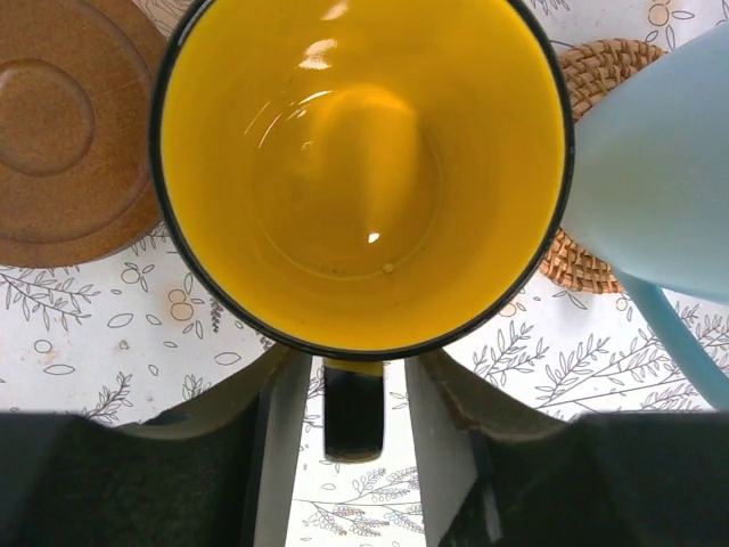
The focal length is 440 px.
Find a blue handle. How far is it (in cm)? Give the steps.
Location: (699, 369)
Opposite edges: (663, 346), (686, 328)
Size in the image = √((686 − 663)² + (346 − 328)²) = 29 px
Physical size ≈ 1.0 cm
Distance from the camera = focal length × physical size / size in the image = 440 × 1.0 / 29 = 15.2 cm
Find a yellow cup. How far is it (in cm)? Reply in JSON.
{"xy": [362, 156], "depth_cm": 14.6}
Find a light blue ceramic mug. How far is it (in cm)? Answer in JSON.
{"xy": [649, 198], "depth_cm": 11.8}
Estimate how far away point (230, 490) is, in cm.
6.2
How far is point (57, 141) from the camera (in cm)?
16.1
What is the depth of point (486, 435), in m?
0.060
